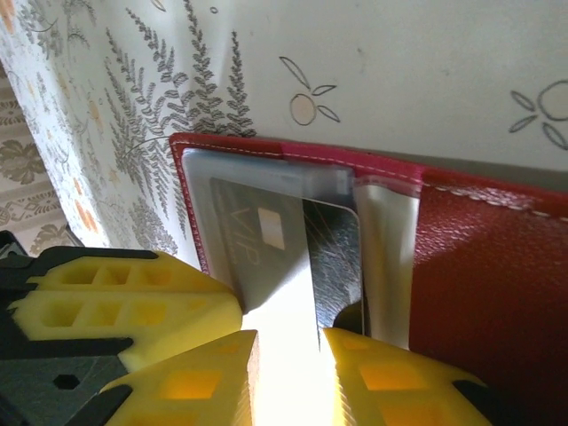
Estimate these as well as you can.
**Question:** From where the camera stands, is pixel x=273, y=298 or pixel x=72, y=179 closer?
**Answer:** Pixel x=273, y=298.

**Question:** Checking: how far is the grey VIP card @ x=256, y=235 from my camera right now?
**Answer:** 10.1 cm.

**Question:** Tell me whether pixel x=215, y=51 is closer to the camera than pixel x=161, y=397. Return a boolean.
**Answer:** False

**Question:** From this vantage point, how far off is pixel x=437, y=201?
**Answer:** 6.2 cm.

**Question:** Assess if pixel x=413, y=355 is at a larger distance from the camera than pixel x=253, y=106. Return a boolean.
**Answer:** False

